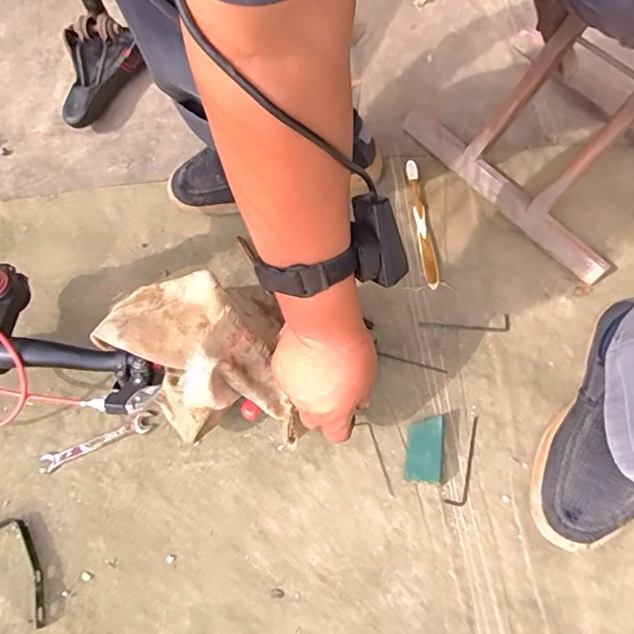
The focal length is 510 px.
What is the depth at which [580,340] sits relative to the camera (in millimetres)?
573

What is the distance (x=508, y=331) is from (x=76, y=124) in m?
0.63

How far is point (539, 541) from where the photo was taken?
1.572 feet

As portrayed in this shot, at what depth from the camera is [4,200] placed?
690 mm

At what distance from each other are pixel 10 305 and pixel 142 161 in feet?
0.90

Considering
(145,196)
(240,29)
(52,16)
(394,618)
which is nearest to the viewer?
(240,29)

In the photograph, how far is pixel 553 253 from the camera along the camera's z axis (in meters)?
0.60

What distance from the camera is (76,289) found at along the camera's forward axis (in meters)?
0.61

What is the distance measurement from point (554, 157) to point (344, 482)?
0.51 m

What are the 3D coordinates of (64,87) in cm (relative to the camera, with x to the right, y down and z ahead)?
(-37.8, -34.3, 76.1)

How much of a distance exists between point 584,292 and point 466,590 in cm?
35.5

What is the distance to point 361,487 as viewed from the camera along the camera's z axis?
1.644 feet

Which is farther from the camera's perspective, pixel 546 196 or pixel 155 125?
pixel 155 125

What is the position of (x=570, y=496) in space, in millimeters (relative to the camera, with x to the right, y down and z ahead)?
(229, 162, 460)

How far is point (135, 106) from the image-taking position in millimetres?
741

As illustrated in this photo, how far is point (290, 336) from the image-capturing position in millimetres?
431

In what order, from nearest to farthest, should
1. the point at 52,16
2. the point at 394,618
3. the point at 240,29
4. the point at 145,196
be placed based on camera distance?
1. the point at 240,29
2. the point at 394,618
3. the point at 145,196
4. the point at 52,16

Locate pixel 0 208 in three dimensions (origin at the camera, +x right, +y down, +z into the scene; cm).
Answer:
(-42.3, -14.4, 68.1)

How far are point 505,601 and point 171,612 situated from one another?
0.984ft

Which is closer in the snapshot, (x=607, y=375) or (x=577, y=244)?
(x=607, y=375)

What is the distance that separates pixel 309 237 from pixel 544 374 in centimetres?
35.1

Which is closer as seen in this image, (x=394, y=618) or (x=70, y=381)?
(x=394, y=618)

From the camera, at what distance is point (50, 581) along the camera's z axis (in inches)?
18.38
